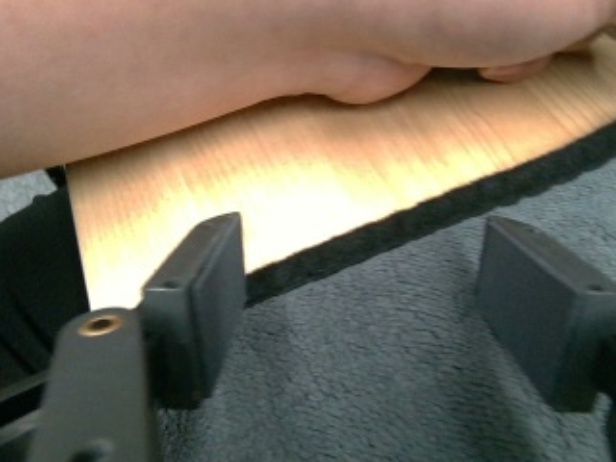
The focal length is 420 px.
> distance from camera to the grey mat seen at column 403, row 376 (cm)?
10.3 centimeters
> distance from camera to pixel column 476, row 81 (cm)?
14.2 centimeters
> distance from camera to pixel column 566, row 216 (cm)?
11.0 centimeters
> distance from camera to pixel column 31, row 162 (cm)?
11.4 centimeters
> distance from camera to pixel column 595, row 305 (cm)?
6.4 centimeters
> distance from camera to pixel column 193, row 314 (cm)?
6.8 centimeters
